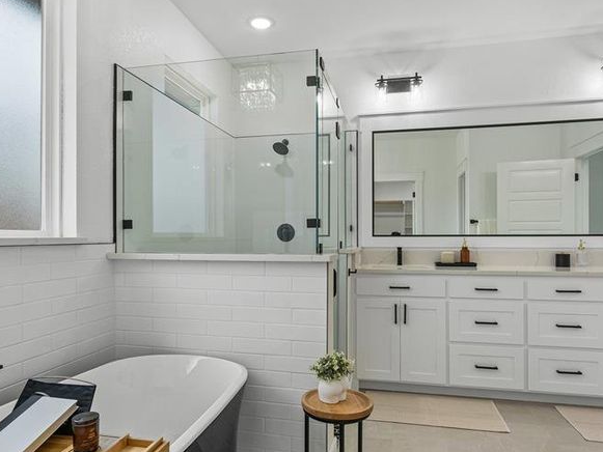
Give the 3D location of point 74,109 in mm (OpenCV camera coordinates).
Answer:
(-1086, -556, 2145)

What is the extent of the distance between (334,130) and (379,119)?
1.21 meters

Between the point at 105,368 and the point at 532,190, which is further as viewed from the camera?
the point at 532,190

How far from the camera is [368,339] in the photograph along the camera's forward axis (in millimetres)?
3439

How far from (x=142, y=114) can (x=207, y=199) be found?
24.0 inches

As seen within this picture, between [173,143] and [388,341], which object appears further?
[388,341]

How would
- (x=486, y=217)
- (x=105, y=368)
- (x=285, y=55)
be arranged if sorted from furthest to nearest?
(x=486, y=217)
(x=285, y=55)
(x=105, y=368)

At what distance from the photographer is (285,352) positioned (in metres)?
2.17

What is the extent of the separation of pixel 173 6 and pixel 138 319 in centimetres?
211

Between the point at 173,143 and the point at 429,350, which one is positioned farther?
the point at 429,350

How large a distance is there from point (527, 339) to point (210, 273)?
232cm

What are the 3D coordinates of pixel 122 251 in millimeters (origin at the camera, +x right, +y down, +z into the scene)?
(-983, 141, 2463)

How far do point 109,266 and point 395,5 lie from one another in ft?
8.33

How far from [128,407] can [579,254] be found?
338cm

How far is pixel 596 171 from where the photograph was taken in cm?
358

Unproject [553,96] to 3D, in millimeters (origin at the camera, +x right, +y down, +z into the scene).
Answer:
(1998, -1022, 3633)

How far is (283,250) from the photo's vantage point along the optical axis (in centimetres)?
227

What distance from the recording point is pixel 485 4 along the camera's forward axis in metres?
3.16

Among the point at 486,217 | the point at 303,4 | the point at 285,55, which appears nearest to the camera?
the point at 285,55

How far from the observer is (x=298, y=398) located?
2151 millimetres

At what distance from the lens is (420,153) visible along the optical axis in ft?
12.8

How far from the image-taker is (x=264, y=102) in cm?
243

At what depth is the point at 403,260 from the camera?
3.87 meters
